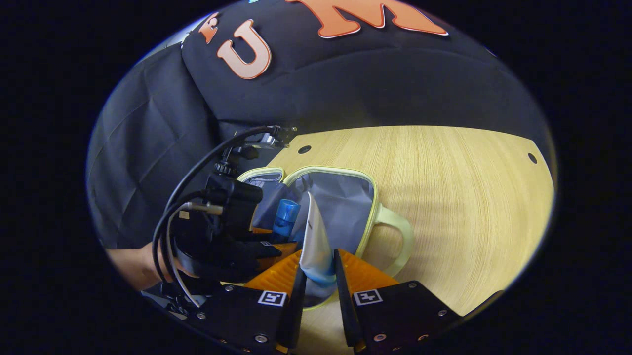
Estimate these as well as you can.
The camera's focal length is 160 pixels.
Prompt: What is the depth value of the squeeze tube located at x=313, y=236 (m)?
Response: 0.112

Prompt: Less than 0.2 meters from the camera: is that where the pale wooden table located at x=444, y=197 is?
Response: No.

